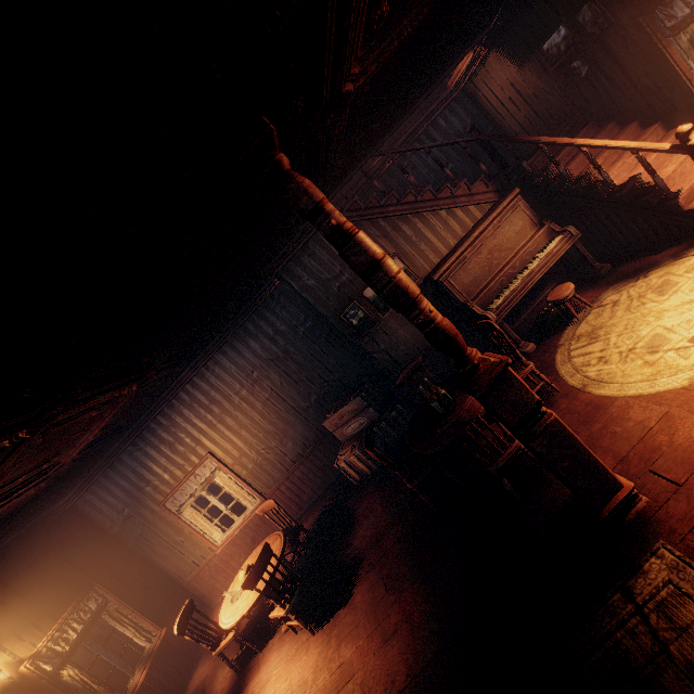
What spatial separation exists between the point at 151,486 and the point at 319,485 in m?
3.56

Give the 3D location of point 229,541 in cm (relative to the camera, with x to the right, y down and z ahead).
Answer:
(-259, 428, 762)

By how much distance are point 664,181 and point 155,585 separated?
11111mm

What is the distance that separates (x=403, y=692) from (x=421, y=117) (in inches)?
345

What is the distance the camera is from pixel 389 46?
2.98 meters

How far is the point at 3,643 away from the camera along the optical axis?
4879 mm

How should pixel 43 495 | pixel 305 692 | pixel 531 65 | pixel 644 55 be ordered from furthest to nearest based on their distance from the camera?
pixel 531 65, pixel 43 495, pixel 644 55, pixel 305 692

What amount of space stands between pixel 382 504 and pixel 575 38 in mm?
7460

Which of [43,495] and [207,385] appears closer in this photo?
[43,495]

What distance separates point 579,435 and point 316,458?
17.4 ft

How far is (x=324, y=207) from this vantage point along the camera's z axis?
2.33m

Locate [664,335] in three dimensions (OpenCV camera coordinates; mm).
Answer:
(3367, -121, 3684)

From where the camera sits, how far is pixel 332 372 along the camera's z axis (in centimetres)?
752

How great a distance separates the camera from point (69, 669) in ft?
16.9

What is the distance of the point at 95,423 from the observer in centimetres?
459

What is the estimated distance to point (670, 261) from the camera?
4426mm

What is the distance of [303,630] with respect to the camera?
4.79m

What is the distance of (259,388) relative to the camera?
739cm

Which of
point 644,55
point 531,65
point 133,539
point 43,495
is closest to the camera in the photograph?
point 644,55

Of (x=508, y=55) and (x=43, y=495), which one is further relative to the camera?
(x=508, y=55)

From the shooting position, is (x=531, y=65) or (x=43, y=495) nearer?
(x=43, y=495)

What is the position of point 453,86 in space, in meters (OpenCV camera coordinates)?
(2.15, -5.26, 6.99)

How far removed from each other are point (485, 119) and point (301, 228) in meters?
4.91
